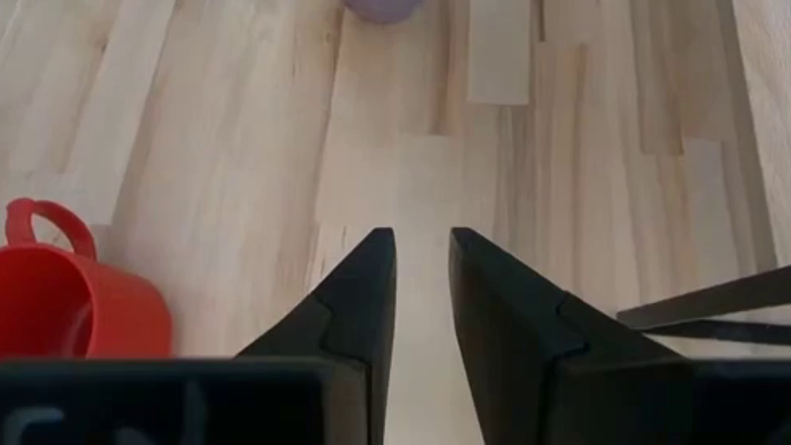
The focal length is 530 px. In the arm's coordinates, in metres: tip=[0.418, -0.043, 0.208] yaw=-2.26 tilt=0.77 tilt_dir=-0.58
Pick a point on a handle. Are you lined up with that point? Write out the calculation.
Handle: pixel (23, 208)
Where the gripper would land if lowered vertically: (435, 335)
Error right in the image ≈ -0.213 m
Error up in the image ≈ 0.058 m
Image right, in the arm's axes = (cos(yaw), sin(yaw)) = (cos(-2.26), sin(-2.26)) = (-0.636, -0.772)
Image up, in the arm's axes = (-sin(yaw), cos(yaw)) = (0.772, -0.636)
Move = error right × image right + error up × image up = -0.213 × (-0.636, -0.772) + 0.058 × (0.772, -0.636) = (0.180, 0.128) m
Goal = tip + move = (0.418, -0.043) + (0.180, 0.128) = (0.598, 0.085) m
Distance to move = √(0.180² + 0.128²) = 0.221 m
Lined up (within 0.02 m)? 0.221 ≥ 0.02, so no
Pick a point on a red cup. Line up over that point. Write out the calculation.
Red cup: pixel (37, 302)
Where the gripper would land if lowered vertically: (435, 335)
Error right in the image ≈ -0.219 m
Error up in the image ≈ 0.014 m
Image right, in the arm's axes = (cos(yaw), sin(yaw)) = (cos(-2.26), sin(-2.26)) = (-0.636, -0.772)
Image up, in the arm's axes = (-sin(yaw), cos(yaw)) = (0.772, -0.636)
Move = error right × image right + error up × image up = -0.219 × (-0.636, -0.772) + 0.014 × (0.772, -0.636) = (0.150, 0.160) m
Goal = tip + move = (0.418, -0.043) + (0.150, 0.160) = (0.568, 0.117) m
Distance to move = √(0.150² + 0.160²) = 0.219 m
Lined up before the move (within 0.02 m)? 0.219 ≥ 0.02, so no
